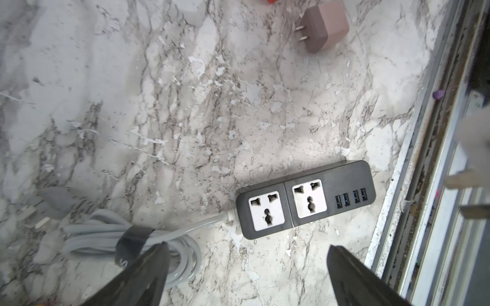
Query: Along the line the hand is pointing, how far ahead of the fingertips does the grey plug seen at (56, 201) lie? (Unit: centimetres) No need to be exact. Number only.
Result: 9
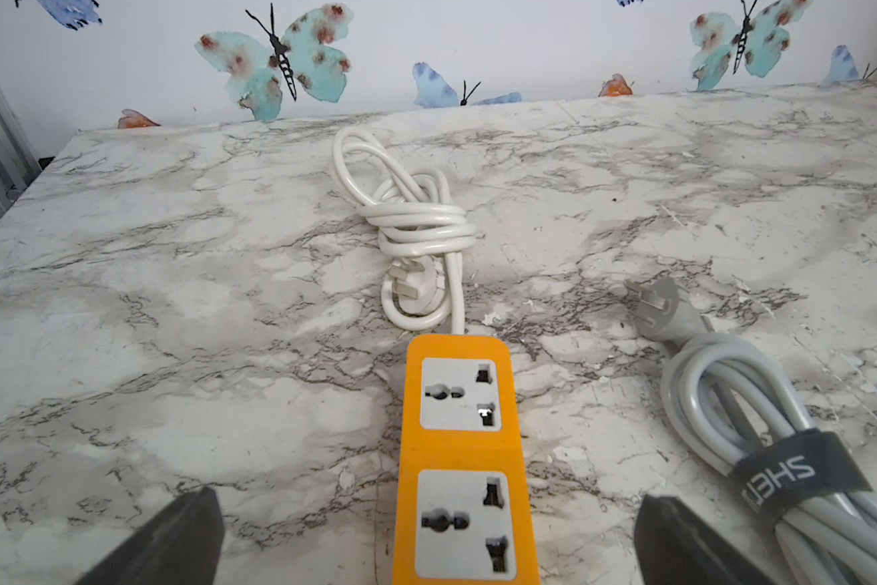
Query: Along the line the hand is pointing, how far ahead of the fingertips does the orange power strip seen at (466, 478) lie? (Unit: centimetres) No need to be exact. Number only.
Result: 6
